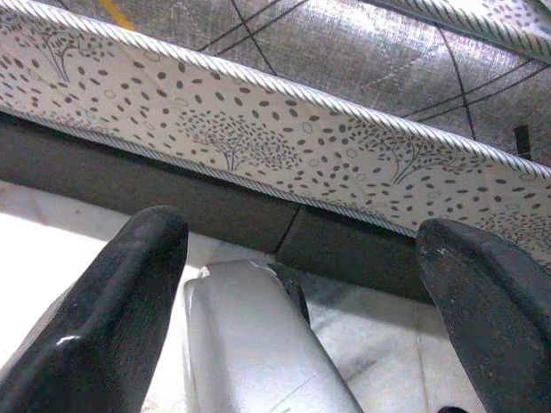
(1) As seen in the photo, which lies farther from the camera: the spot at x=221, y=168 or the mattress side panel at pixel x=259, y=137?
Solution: the spot at x=221, y=168
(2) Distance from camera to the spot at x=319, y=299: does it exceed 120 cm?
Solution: nope
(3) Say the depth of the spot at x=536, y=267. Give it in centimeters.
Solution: 6.6 cm
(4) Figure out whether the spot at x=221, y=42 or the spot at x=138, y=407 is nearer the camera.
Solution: the spot at x=138, y=407
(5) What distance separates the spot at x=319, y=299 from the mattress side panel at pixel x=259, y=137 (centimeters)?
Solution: 34.7 cm
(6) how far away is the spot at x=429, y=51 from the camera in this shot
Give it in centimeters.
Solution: 21.6 cm
